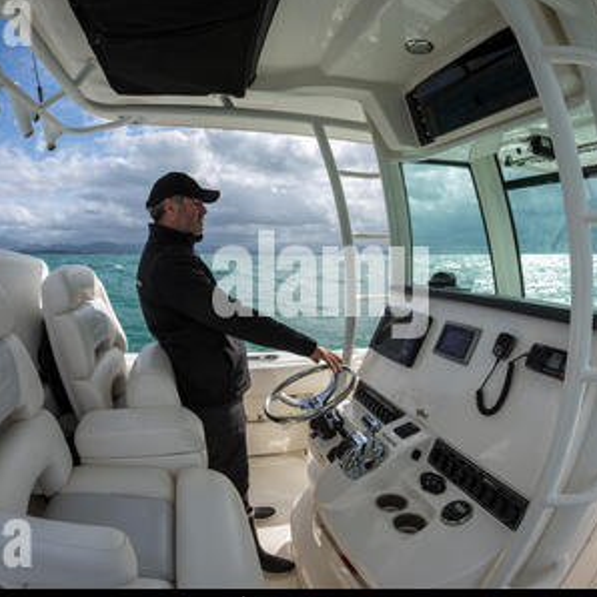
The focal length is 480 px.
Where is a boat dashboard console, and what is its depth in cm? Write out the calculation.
Position in the image: (433, 447)
Opposite edges: (341, 583), (525, 315)
Size in pixels = √((525 - 341)² + (583 - 315)²) = 325 px
True size ≈ 111.0 cm
Distance = focal length × true size / size in pixels = 480 × 111.0 / 325 = 163.9 cm
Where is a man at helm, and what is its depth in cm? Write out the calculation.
Position in the image: (209, 329)
Opposite edges: (161, 181), (281, 569)
Size in pixels = √((281 - 161)² + (569 - 181)²) = 406 px
True size ≈ 158.0 cm
Distance = focal length × true size / size in pixels = 480 × 158.0 / 406 = 186.8 cm
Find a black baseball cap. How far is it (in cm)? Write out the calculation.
Position in the image: (179, 189)
Opposite edges: (153, 189), (219, 191)
Size in pixels = √((219 - 153)² + (191 - 189)²) = 66 px
True size ≈ 25.6 cm
Distance = focal length × true size / size in pixels = 480 × 25.6 / 66 = 186.2 cm
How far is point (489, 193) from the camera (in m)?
2.564
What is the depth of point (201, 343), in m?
1.857
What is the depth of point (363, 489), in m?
1.615
